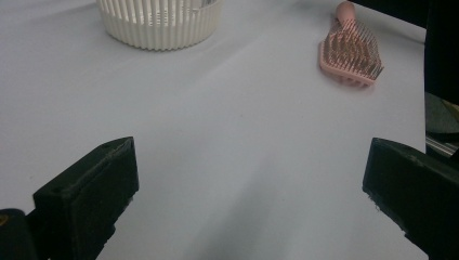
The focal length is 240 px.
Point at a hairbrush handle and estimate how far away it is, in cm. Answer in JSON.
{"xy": [346, 15], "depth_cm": 39.1}
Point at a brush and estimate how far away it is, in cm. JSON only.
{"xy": [350, 61], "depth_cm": 29.9}
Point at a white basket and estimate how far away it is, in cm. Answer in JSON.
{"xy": [181, 23], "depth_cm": 24.8}
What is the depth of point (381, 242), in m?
0.167
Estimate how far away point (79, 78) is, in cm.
22.2
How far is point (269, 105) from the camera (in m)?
0.241
